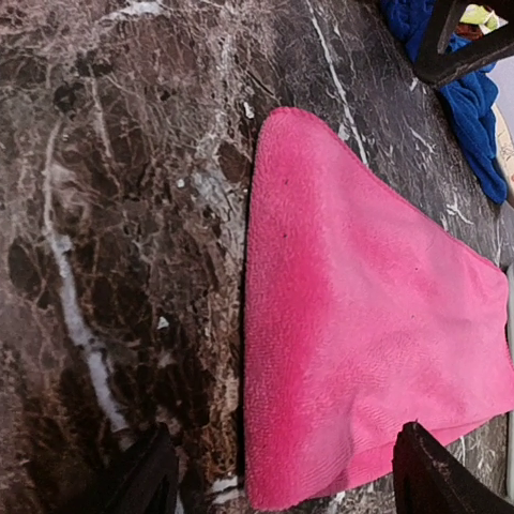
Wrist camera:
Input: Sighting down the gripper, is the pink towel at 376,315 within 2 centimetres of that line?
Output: No
